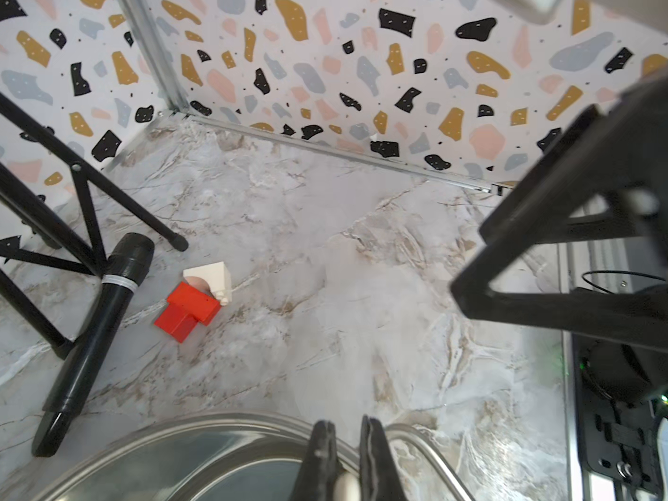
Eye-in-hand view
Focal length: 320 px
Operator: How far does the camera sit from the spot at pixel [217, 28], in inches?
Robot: 21.1 in
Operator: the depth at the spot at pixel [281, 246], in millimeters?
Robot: 449 mm
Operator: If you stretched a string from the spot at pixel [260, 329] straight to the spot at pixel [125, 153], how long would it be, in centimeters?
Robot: 43.1 cm
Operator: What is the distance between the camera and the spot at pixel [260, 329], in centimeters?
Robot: 38.6 cm
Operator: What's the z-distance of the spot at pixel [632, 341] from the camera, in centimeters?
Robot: 8.7 cm
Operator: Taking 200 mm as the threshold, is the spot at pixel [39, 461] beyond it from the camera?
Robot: yes
